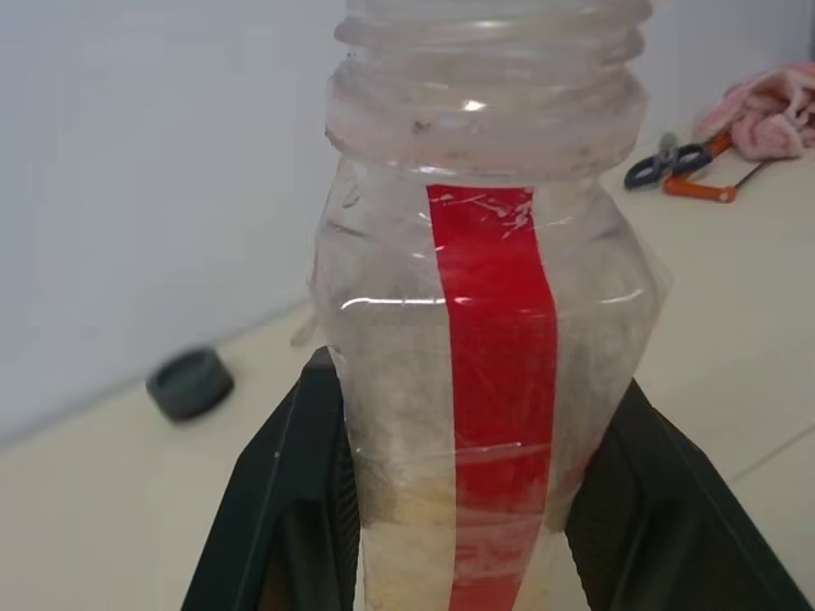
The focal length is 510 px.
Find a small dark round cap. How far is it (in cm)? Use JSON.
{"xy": [191, 383], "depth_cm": 39.0}
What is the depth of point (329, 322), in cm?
6.1
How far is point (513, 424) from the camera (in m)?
0.061
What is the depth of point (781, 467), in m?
0.227
